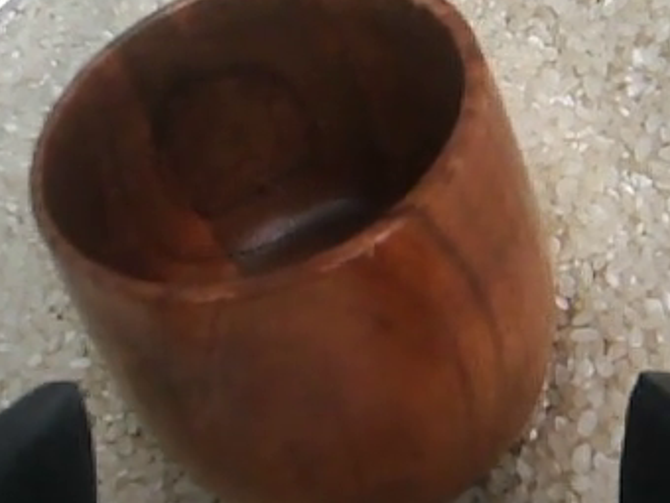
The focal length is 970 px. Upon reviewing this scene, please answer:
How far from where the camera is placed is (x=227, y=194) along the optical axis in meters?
0.181

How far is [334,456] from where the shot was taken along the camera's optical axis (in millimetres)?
136

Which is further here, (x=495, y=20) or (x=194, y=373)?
(x=495, y=20)

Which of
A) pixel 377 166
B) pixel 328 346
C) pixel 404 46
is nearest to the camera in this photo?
pixel 328 346

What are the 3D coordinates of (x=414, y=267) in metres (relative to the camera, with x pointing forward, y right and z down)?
(0.121, 0.010, 0.002)

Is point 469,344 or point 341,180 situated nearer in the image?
point 469,344

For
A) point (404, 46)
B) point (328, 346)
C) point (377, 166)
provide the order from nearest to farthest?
point (328, 346) → point (404, 46) → point (377, 166)

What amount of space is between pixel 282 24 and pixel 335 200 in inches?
1.55

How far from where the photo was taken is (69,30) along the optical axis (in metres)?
0.235

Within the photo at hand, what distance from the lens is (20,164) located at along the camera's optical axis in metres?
0.220

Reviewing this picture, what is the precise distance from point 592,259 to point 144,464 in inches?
3.58

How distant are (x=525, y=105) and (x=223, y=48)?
0.220 feet

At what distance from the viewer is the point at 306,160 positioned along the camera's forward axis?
182 millimetres

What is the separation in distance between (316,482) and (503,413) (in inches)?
1.19

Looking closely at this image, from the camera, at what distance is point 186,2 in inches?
6.14

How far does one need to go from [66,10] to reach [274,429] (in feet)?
0.482

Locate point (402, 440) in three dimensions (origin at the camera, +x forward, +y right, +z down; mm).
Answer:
(136, 10, 26)

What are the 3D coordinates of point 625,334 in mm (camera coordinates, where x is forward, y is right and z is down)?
(169, 50, 14)

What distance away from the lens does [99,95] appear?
0.154 metres

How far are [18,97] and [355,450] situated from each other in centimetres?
13.8

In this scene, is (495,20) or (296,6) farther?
(495,20)

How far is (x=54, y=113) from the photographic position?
148 mm

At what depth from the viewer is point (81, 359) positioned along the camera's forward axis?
0.635 feet
